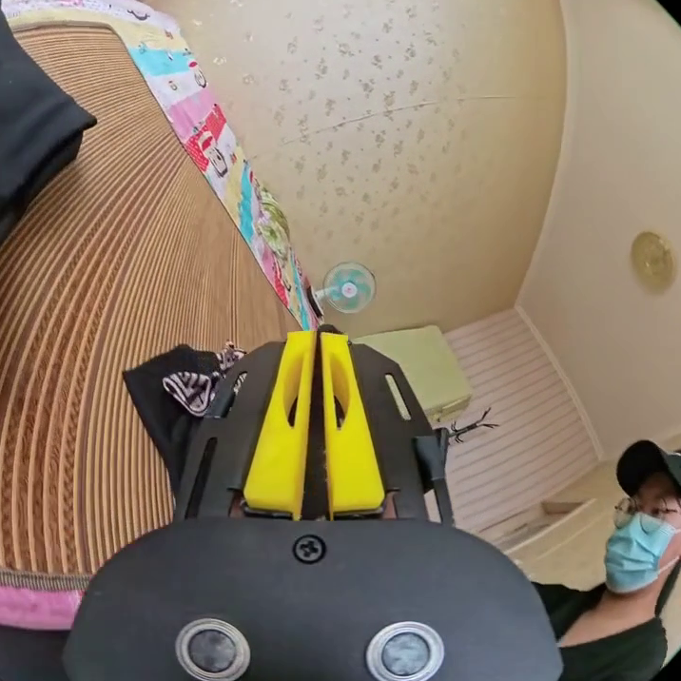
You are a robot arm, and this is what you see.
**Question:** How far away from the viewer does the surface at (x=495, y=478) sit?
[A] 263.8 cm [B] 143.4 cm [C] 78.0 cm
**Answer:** A

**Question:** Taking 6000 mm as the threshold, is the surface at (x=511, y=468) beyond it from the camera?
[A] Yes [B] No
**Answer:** B

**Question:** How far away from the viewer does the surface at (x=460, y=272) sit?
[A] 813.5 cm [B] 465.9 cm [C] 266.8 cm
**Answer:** C

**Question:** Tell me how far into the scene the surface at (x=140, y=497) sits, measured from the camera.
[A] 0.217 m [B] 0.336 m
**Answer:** A

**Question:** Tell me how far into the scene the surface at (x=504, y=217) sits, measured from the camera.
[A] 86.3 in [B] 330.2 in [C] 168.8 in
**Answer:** A

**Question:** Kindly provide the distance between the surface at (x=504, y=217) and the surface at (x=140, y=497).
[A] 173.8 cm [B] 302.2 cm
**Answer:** B

